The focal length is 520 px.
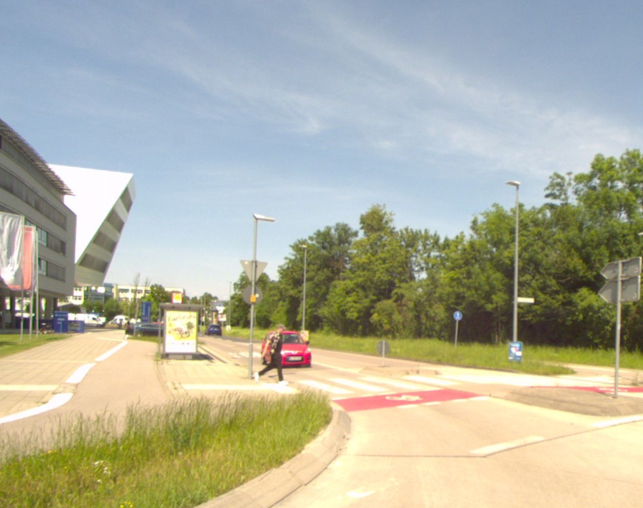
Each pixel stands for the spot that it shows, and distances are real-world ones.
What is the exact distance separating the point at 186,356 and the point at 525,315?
25181 mm

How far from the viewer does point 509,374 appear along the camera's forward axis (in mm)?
20231

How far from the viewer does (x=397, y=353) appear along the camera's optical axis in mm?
31288

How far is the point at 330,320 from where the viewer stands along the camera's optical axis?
7697 centimetres

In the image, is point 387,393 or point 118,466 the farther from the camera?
point 387,393

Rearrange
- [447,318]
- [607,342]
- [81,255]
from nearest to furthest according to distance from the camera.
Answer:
[607,342]
[447,318]
[81,255]

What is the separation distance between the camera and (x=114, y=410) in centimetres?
1065

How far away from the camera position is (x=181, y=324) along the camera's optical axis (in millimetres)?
23050

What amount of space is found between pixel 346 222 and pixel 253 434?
239ft

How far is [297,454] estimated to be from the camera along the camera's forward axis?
241 inches

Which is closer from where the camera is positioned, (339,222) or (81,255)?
(339,222)

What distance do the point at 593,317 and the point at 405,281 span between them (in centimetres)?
3187

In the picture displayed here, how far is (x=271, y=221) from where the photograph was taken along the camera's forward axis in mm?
17122

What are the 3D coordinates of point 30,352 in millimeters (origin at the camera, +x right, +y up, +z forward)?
(-12313, -4551, 25348)

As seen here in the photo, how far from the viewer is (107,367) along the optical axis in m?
19.2

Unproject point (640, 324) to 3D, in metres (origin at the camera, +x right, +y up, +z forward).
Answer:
(17.97, -3.74, 26.06)

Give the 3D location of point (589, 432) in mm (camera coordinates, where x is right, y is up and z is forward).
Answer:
(4506, -2953, 7718)

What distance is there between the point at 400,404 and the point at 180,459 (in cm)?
635

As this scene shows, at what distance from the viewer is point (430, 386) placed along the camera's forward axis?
47.7 feet

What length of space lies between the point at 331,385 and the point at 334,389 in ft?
3.05

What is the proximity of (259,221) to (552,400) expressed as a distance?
10225 millimetres

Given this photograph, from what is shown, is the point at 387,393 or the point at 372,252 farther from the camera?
the point at 372,252

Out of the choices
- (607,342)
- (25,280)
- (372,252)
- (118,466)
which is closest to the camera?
(118,466)
